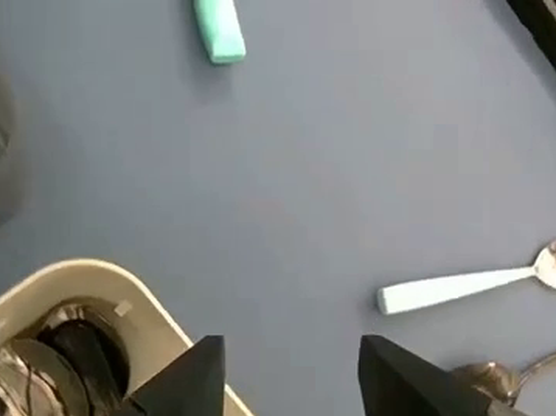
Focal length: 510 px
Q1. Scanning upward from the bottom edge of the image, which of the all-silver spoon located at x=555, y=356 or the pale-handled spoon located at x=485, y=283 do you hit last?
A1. the pale-handled spoon

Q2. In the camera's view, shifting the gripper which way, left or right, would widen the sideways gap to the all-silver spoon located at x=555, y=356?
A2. left

